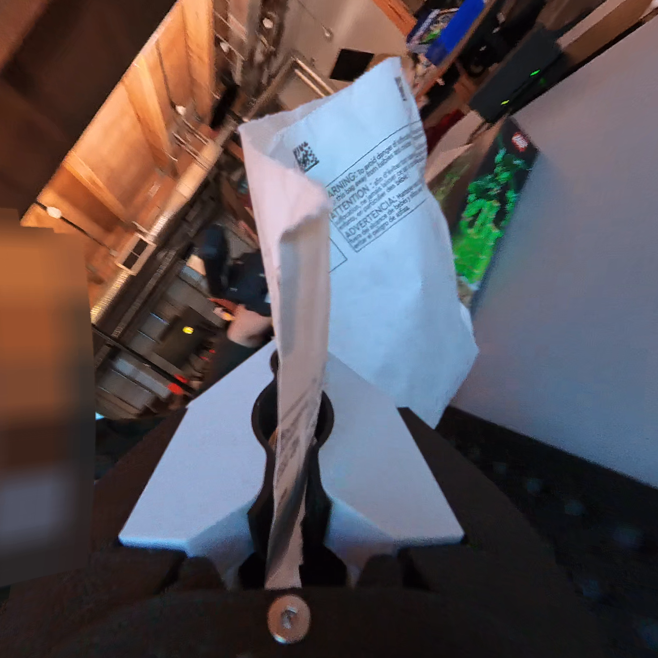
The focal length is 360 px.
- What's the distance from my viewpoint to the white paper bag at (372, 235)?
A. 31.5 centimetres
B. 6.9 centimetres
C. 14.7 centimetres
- C
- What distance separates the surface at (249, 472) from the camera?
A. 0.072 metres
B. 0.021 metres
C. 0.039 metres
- A
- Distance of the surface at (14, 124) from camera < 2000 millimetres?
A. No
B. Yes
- A
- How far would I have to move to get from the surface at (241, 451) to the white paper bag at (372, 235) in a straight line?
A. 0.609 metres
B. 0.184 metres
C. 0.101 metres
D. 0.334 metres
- C
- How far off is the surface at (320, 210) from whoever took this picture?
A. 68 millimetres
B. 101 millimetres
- A
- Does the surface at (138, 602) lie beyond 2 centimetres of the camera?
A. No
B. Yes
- B
